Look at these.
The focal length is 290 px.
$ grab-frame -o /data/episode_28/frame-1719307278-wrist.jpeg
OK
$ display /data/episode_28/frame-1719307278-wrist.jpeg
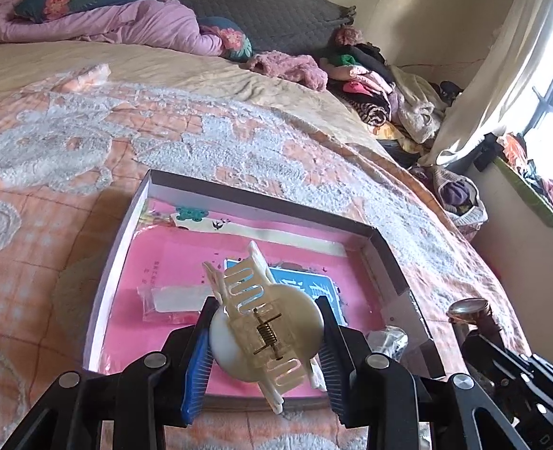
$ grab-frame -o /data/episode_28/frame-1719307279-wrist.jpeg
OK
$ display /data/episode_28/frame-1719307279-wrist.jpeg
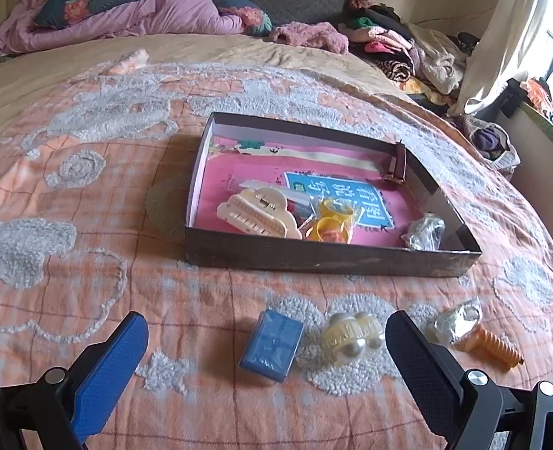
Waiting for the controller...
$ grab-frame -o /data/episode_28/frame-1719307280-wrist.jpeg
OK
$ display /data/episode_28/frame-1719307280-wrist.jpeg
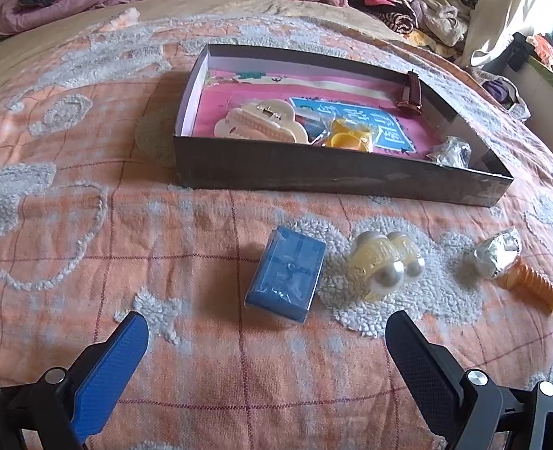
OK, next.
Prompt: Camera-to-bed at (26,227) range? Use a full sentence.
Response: The bed at (26,227) is at a depth of 14.6 cm.

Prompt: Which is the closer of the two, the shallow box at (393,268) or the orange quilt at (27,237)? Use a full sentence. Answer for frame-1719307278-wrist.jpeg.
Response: Of the two, the shallow box at (393,268) and the orange quilt at (27,237), the one nearest the camera is the orange quilt.

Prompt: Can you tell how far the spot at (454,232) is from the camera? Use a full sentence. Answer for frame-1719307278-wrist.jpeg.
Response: In camera coordinates, the spot at (454,232) has a depth of 61.8 cm.

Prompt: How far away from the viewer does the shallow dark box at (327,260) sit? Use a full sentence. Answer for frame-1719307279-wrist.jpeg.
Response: The camera sees the shallow dark box at (327,260) at a depth of 23.8 cm.

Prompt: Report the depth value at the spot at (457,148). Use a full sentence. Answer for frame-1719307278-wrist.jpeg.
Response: In camera coordinates, the spot at (457,148) has a depth of 149.8 cm.

